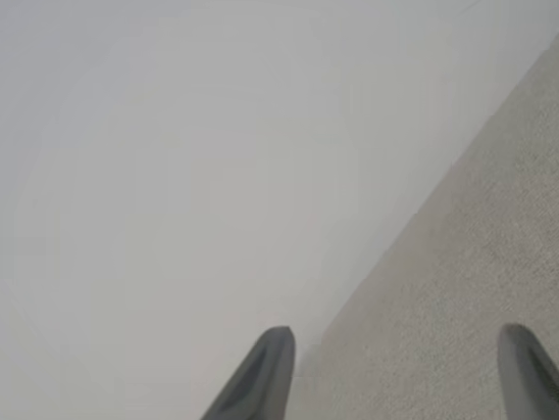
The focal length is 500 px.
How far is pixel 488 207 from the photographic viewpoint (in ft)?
0.951

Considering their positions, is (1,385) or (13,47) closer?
(13,47)

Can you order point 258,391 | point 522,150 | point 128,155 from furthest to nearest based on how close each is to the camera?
point 128,155 > point 522,150 > point 258,391

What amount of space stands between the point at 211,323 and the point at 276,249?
173 mm

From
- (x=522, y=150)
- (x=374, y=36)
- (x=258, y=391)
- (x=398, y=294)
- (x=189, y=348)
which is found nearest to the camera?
(x=258, y=391)

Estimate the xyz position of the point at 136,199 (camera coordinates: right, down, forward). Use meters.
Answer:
(-0.172, -0.010, 0.672)

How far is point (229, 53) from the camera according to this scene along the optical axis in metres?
0.558

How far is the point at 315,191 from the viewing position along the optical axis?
2.068ft

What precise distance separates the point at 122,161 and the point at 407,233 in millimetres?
380

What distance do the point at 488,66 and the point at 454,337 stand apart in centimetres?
36.1

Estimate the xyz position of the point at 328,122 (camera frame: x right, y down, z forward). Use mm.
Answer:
(56, -98, 580)

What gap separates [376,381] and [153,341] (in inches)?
21.40

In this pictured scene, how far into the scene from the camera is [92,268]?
2.426 ft

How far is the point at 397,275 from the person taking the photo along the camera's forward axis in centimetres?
37.6

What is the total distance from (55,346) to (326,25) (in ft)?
2.007

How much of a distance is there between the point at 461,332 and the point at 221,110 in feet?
1.351

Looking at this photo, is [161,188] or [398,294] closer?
[398,294]

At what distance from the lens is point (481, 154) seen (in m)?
0.345

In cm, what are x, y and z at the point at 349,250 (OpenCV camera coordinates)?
(9.2, 5.5, 66.7)

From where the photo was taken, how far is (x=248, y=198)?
0.650 m

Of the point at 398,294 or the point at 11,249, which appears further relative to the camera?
the point at 11,249

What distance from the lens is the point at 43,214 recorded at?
0.701m

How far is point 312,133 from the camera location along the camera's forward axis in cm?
59.0
